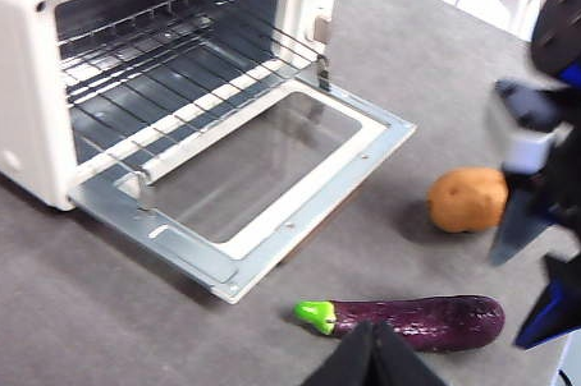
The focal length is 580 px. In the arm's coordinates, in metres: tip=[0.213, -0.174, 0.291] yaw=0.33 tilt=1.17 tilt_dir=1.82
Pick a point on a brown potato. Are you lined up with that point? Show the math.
Brown potato: pixel (467, 200)
Where the gripper would land if lowered vertically: below the picture
Gap right in the picture ≈ 0.133 m
Gap up in the picture ≈ 0.336 m
Picture right, in the arm's axes = (cos(yaw), sin(yaw)) = (cos(0.33), sin(0.33)) = (0.946, 0.324)
Picture up, in the arm's axes = (-sin(yaw), cos(yaw)) = (-0.324, 0.946)
Move = gap right × picture right + gap up × picture up = 0.133 × (0.946, 0.324) + 0.336 × (-0.324, 0.946) = (0.017, 0.361) m
New position = tip + move = (0.213, -0.174) + (0.017, 0.361) = (0.230, 0.187) m
Length of the move = √(0.017² + 0.361²) = 0.361 m
Lined up (within 0.02 m)? 0.361 ≥ 0.02, so no
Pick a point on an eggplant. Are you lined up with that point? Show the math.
Eggplant: pixel (413, 320)
Where the gripper would land if lowered vertically: below the picture
Gap right in the picture ≈ 0.079 m
Gap up in the picture ≈ 0.206 m
Picture right, in the arm's axes = (cos(yaw), sin(yaw)) = (cos(0.33), sin(0.33)) = (0.946, 0.324)
Picture up, in the arm's axes = (-sin(yaw), cos(yaw)) = (-0.324, 0.946)
Move = gap right × picture right + gap up × picture up = 0.079 × (0.946, 0.324) + 0.206 × (-0.324, 0.946) = (0.008, 0.220) m
New position = tip + move = (0.213, -0.174) + (0.008, 0.220) = (0.221, 0.046) m
Length of the move = √(0.008² + 0.220²) = 0.220 m
Lined up (within 0.02 m)? 0.220 ≥ 0.02, so no
